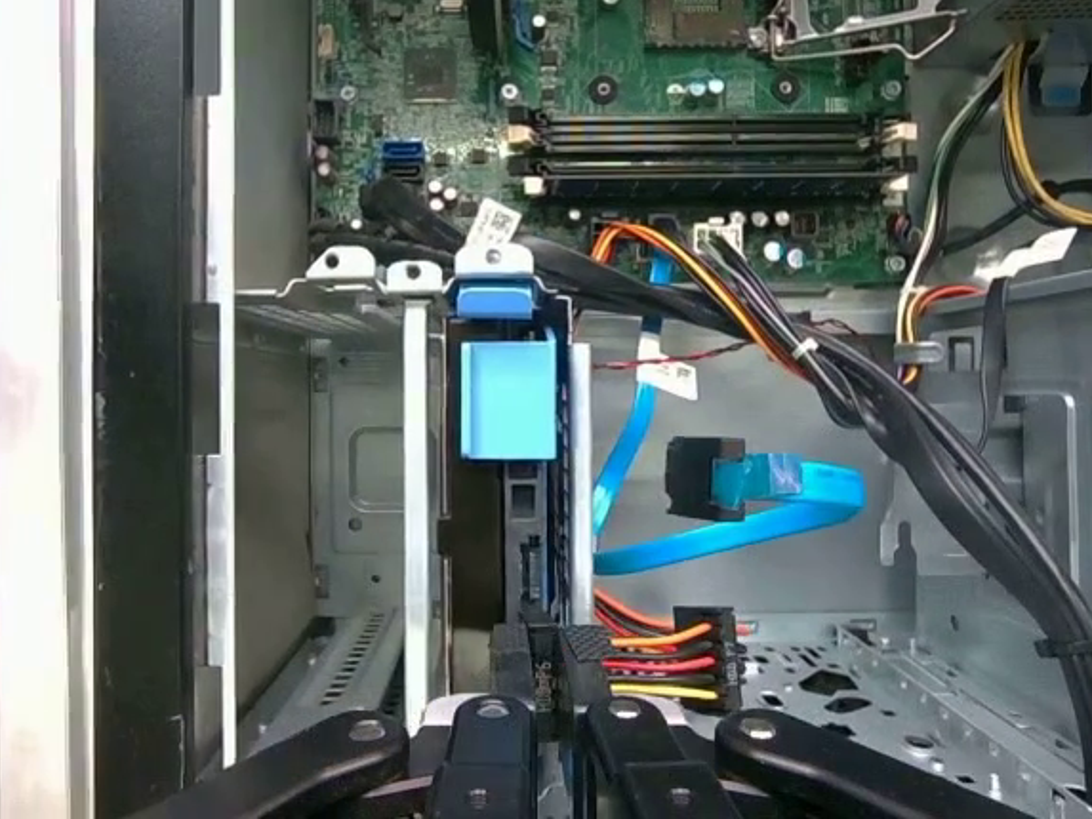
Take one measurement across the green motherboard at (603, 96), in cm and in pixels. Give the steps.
Actual span ≈ 24.4 cm
Opposite edges: (317, 96), (904, 96)
Span in pixels = 904 - 317 = 587 px
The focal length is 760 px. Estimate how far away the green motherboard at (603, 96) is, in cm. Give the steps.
Distance from the camera = focal length × actual span / span in pixels = 760 × 24.4 / 587 = 31.6 cm
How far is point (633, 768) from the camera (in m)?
0.093
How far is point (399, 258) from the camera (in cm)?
25.9
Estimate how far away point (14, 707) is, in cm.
33.2
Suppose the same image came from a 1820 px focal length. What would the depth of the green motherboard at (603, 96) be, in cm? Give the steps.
Distance from the camera = focal length × actual span / span in pixels = 1820 × 24.4 / 587 = 75.7 cm
